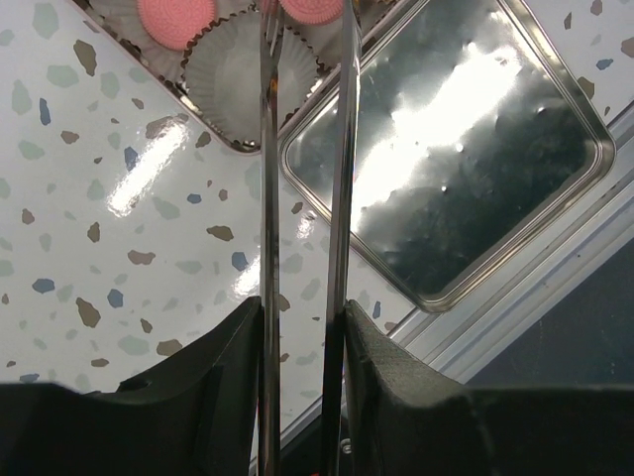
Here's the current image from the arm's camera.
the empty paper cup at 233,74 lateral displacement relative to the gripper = Left: 1.9 in
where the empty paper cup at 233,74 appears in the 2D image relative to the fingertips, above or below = Above
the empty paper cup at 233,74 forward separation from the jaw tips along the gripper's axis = 6.2 in
